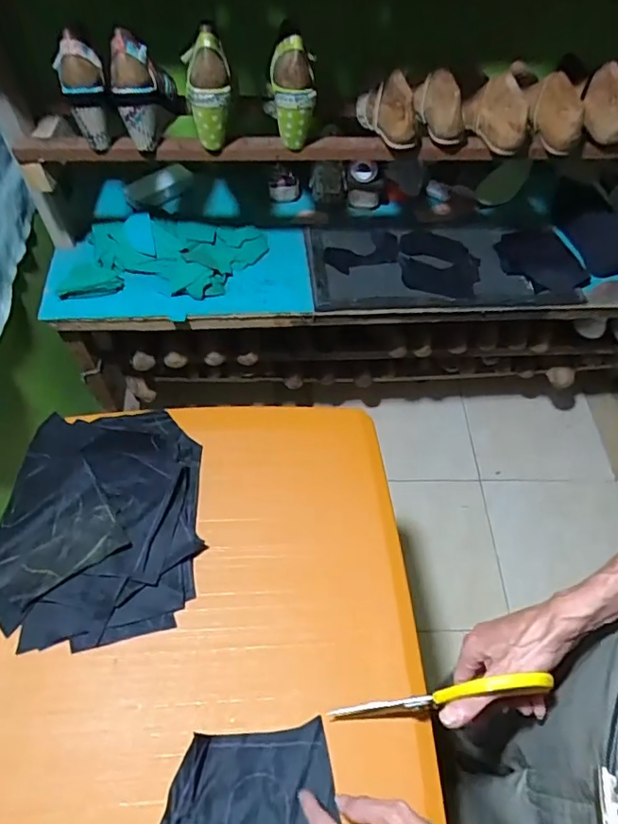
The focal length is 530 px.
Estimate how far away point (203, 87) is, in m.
0.760
